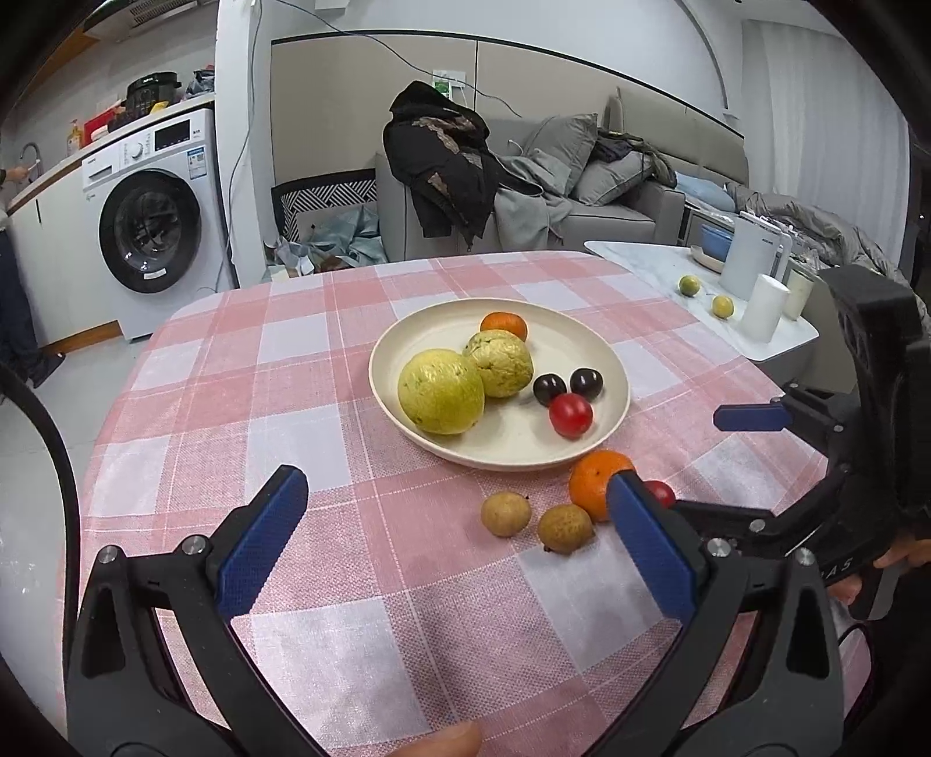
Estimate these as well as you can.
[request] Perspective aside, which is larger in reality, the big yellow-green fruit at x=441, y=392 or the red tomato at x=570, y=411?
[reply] the big yellow-green fruit
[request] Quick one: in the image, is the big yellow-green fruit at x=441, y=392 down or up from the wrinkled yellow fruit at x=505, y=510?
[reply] up
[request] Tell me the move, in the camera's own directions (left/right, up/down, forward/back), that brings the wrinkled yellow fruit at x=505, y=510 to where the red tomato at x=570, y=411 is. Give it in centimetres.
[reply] right 4.9 centimetres, up 4.3 centimetres, forward 5.3 centimetres
